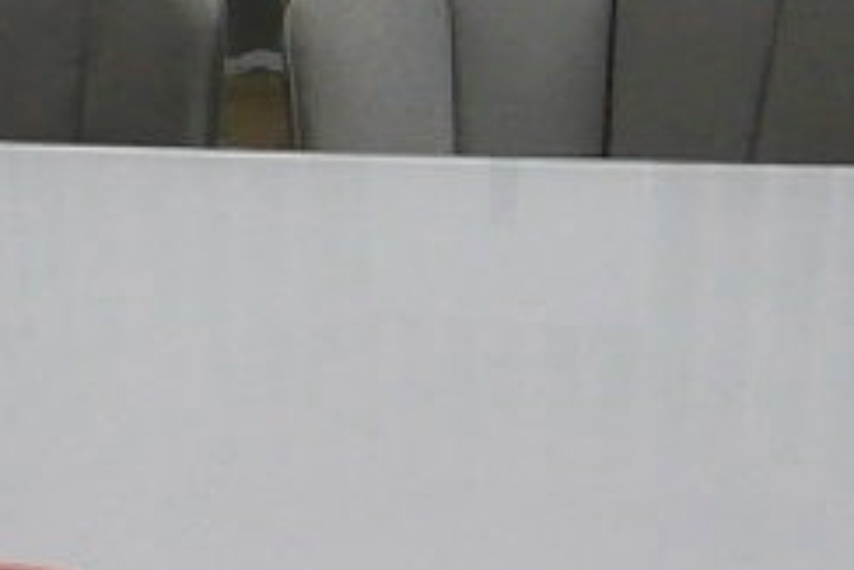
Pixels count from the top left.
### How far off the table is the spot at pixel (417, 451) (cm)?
0.0

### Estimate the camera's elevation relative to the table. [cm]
26.1

